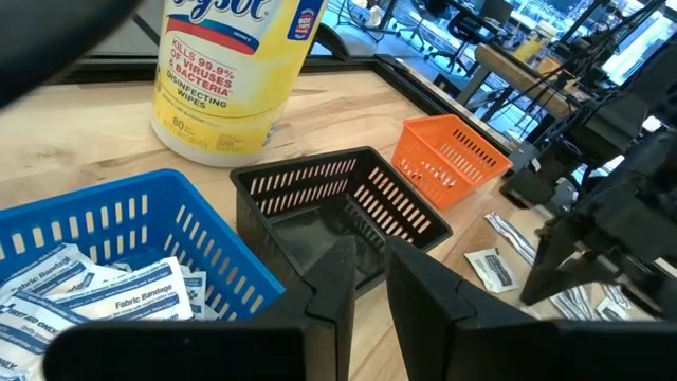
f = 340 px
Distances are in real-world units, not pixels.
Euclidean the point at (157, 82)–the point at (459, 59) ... 371.5 cm
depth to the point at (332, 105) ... 49.9 cm
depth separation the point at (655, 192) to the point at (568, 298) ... 14.0 cm
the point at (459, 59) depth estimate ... 348.4 cm
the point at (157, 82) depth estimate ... 27.2 cm
